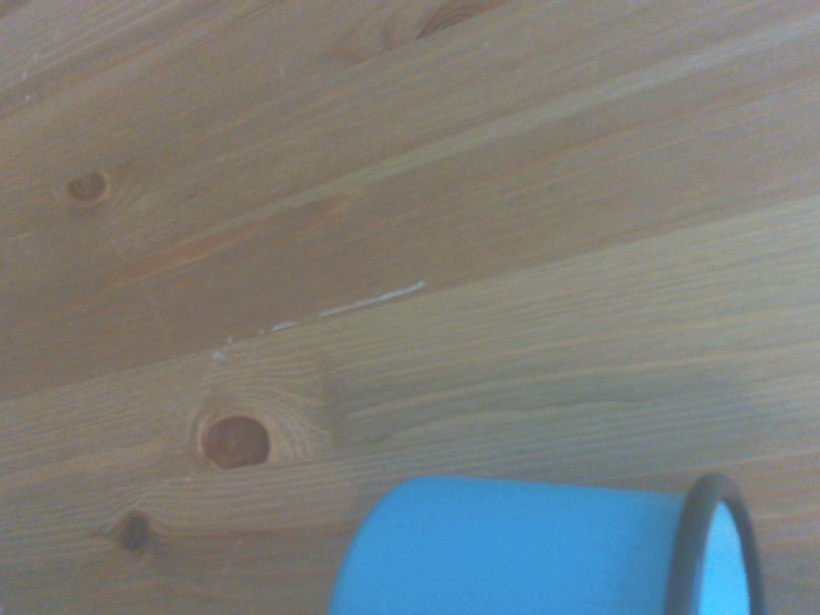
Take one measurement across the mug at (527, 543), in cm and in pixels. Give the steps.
Physical span ≈ 10.3 cm
Edges: (351, 543), (755, 543)
Apparent span = 755 - 351 = 404 px
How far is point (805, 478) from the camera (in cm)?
20.3
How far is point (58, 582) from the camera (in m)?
0.319
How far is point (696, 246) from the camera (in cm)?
22.4
